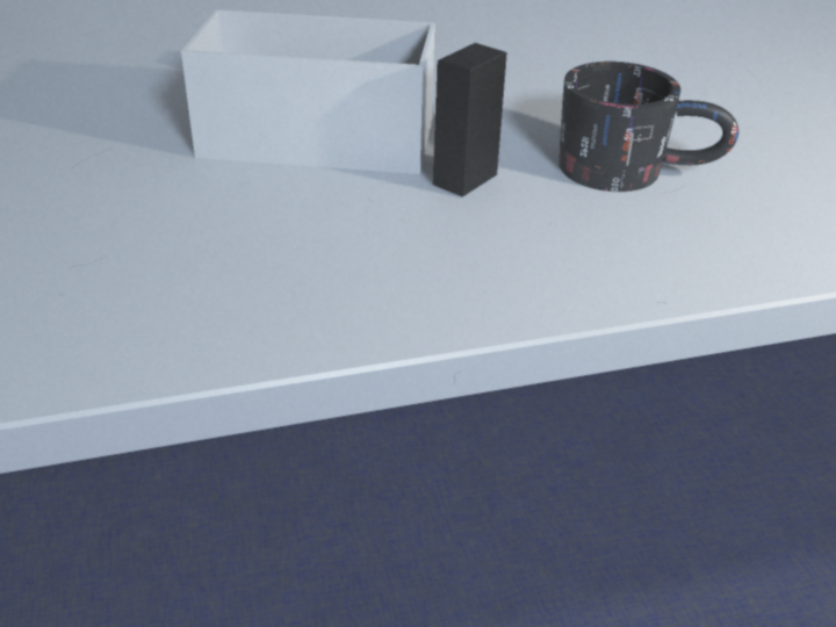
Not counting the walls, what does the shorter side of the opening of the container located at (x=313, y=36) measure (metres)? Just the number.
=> 0.071
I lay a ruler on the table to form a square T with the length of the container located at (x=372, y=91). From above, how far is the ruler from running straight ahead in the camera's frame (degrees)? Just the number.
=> 6
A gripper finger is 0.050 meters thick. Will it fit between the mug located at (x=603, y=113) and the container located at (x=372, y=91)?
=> Yep
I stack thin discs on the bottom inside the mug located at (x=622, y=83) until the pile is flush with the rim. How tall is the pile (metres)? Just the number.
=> 0.054
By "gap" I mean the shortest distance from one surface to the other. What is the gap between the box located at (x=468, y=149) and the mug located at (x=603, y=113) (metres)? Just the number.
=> 0.040
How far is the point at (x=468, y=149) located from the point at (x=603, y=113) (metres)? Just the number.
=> 0.083
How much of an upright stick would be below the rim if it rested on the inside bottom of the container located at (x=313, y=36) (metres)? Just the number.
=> 0.070
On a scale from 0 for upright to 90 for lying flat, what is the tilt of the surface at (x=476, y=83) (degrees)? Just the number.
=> 0
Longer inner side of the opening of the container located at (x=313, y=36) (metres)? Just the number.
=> 0.144
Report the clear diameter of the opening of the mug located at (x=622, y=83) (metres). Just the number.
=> 0.062
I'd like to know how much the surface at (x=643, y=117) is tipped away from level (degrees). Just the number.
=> 88
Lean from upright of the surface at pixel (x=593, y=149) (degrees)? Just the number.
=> 3
